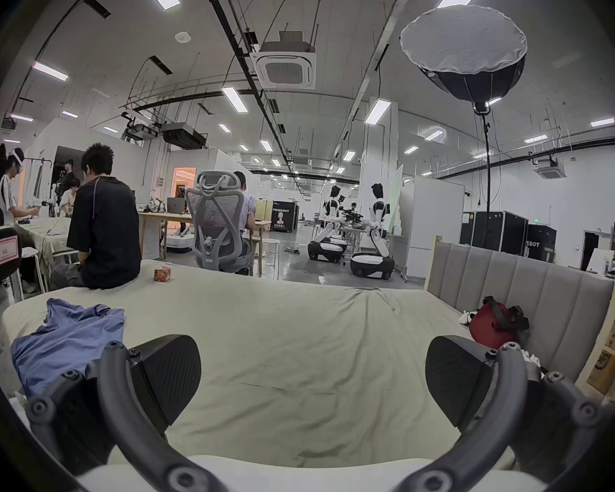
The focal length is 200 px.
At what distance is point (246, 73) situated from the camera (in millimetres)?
2469

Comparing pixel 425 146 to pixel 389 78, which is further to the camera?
pixel 425 146

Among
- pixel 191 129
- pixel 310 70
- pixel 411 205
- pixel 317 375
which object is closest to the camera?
pixel 317 375

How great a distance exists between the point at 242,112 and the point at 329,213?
122.45 inches

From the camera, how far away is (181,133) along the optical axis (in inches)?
170.96

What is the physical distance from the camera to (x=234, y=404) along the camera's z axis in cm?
32.6

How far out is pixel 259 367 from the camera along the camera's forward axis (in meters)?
0.458

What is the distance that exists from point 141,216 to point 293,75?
2.868m

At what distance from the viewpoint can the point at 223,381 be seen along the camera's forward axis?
385mm

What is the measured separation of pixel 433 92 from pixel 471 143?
2.795m

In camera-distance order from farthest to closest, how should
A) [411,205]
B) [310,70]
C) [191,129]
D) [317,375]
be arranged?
[191,129] > [411,205] > [310,70] > [317,375]

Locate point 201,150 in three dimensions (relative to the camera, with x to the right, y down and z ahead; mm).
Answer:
(-3330, -2929, 5278)

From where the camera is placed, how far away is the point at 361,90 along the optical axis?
3401 mm

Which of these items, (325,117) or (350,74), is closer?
(350,74)

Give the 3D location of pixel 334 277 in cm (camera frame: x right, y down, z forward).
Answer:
(38.1, 44.2, 280.6)

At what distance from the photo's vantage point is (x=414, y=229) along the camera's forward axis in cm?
281.4

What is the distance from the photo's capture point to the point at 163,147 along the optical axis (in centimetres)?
488.1

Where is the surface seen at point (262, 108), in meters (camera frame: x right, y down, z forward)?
(-1.076, -3.160, 3.877)

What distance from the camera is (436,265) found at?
106.2 cm

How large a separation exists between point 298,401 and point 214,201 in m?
1.279

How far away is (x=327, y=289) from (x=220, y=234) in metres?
0.844

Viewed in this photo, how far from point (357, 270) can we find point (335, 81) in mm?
4487

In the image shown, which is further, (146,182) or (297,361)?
(146,182)
